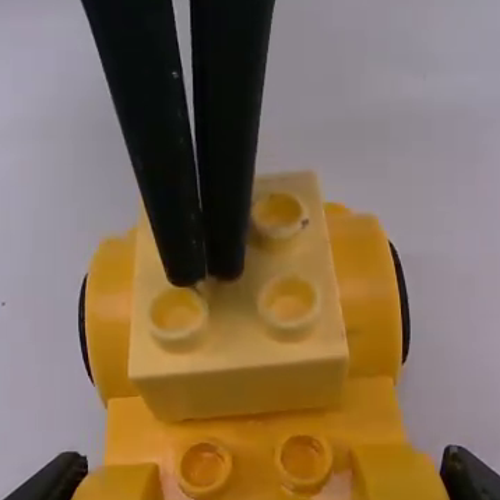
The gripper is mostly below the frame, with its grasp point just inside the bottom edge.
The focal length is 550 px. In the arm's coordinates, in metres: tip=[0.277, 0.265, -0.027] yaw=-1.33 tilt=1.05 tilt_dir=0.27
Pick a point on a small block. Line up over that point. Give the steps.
Small block: pixel (239, 387)
Going straight down, the gripper lands at: (261, 482)
Offset right in the image ≈ -0.001 m
Offset up in the image ≈ 0.008 m
Image right, in the arm's axes = (cos(yaw), sin(yaw)) = (cos(-1.33), sin(-1.33)) = (0.238, -0.971)
Image up, in the arm's axes = (-sin(yaw), cos(yaw)) = (0.971, 0.238)
Move = offset right * image right + offset up * image up = -0.001 * (0.238, -0.971) + 0.008 * (0.971, 0.238) = (0.008, 0.003) m
Target = tip + move = (0.277, 0.265) + (0.008, 0.003) = (0.285, 0.268) m
Distance to move = sqrt(0.008^2 + 0.003^2) = 0.009 m
Lined up to begin with (within 0.02 m)? 0.009 < 0.02, so yes
